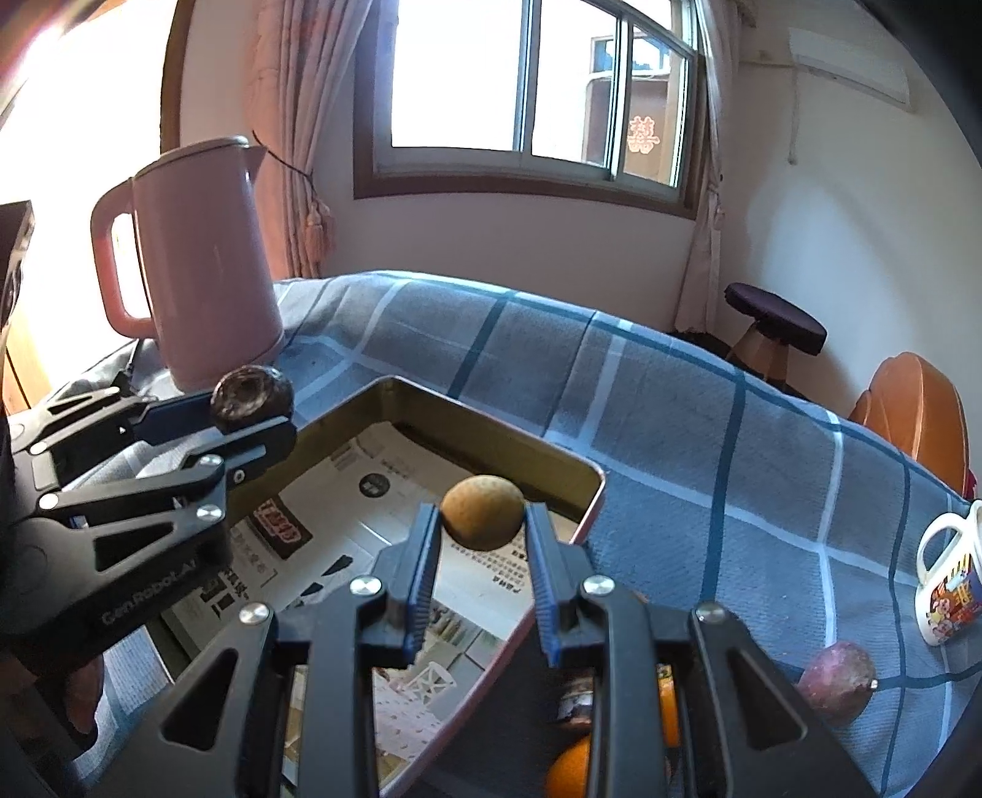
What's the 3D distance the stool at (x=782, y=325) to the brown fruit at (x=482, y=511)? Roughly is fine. 1934 millimeters
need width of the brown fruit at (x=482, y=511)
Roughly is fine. 26 millimeters
